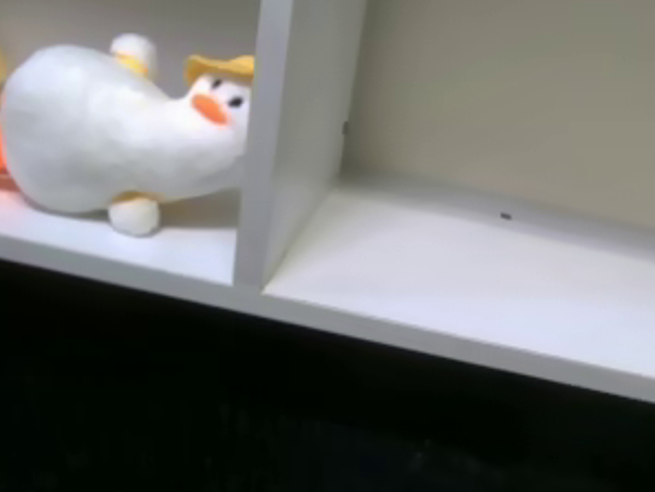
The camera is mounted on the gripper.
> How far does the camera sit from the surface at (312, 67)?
33.1 centimeters
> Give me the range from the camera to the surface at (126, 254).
33.3 centimeters
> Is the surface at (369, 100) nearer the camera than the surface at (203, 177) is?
no
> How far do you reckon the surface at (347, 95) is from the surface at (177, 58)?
10.5 centimeters
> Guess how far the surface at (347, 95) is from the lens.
44.1 centimeters
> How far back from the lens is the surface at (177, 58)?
45.8 centimeters
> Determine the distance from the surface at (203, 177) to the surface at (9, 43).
20.6 centimeters
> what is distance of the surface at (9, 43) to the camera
47.6 centimeters
